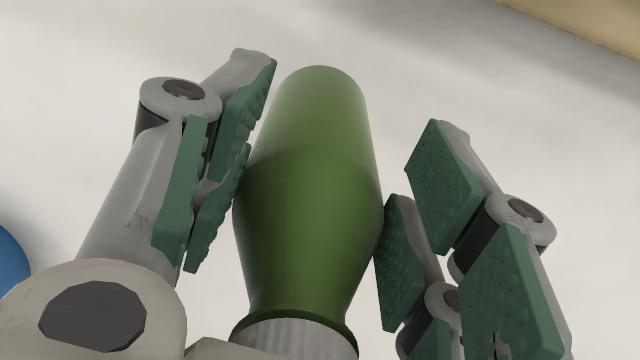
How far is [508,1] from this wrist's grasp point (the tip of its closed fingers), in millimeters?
165

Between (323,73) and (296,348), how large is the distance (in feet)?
0.50

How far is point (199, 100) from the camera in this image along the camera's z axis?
0.270 ft

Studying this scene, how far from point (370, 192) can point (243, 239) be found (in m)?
0.04

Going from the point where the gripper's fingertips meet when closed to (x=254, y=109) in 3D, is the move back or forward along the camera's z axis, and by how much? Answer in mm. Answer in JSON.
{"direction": "back", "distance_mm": 21}

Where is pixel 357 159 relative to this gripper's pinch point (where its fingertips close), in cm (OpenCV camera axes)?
(1.0, -0.7, 0.8)

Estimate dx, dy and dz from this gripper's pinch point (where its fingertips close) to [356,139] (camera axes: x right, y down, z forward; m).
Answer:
(0.011, -0.015, 0.022)

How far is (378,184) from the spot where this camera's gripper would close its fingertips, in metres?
0.02

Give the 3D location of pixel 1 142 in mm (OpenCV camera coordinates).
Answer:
(-241, -28, 319)

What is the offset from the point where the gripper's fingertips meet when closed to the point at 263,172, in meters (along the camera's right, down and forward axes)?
(-0.019, -0.002, -0.001)

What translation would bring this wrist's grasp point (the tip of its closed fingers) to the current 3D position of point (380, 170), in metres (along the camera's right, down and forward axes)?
(0.043, -0.007, 0.185)

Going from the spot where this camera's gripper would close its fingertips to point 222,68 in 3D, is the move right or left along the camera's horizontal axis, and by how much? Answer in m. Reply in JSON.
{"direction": "left", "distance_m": 0.027}

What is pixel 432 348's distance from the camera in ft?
0.31

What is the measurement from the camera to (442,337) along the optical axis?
3.79 inches

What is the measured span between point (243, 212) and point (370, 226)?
38 mm

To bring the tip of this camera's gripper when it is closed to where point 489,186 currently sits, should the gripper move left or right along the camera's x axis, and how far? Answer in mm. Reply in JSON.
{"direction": "right", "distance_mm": 39}

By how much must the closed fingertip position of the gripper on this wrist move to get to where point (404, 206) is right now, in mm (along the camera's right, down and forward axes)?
(26, 9, 12)

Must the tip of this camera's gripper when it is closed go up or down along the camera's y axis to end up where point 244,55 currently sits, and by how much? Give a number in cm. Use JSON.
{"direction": "up", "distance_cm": 3.5}

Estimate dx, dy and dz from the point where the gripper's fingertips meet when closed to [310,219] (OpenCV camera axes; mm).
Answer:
(-5, 10, -17)

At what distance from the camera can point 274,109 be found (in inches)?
7.11
